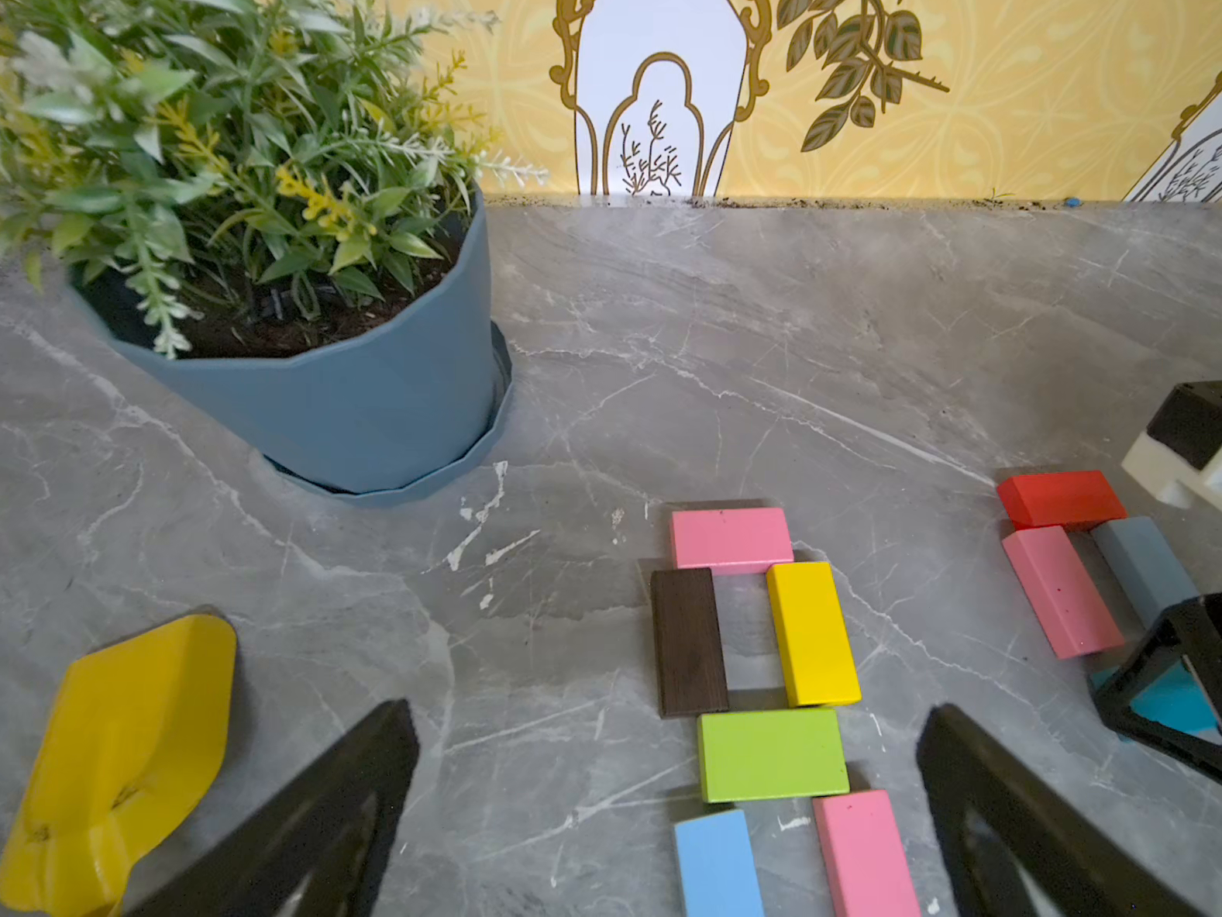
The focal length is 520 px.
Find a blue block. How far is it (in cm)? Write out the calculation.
Position in the image: (717, 867)
Edges: (681, 875), (754, 862)
Apparent size = √((754 - 681)² + (875 - 862)²) = 74 px
Physical size ≈ 2.8 cm
Distance from the camera = focal length · physical size / apparent size = 520 · 2.8 / 74 = 19.7 cm
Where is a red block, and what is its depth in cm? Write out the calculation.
Position in the image: (1074, 501)
Edges: (1005, 506), (1117, 498)
Apparent size = √((1117 - 1005)² + (506 - 498)²) = 112 px
Physical size ≈ 6.4 cm
Distance from the camera = focal length · physical size / apparent size = 520 · 6.4 / 112 = 29.7 cm
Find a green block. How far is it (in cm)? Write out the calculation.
Position in the image: (769, 753)
Edges: (700, 759), (842, 750)
Apparent size = √((842 - 700)² + (759 - 750)²) = 142 px
Physical size ≈ 6.0 cm
Distance from the camera = focal length · physical size / apparent size = 520 · 6.0 / 142 = 22.0 cm
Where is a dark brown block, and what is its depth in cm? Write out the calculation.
Position in the image: (686, 628)
Edges: (655, 644), (720, 639)
Apparent size = √((720 - 655)² + (644 - 639)²) = 65 px
Physical size ≈ 3.0 cm
Distance from the camera = focal length · physical size / apparent size = 520 · 3.0 / 65 = 24.0 cm
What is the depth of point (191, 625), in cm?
22.2
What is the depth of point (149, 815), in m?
0.177
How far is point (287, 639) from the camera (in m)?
0.233
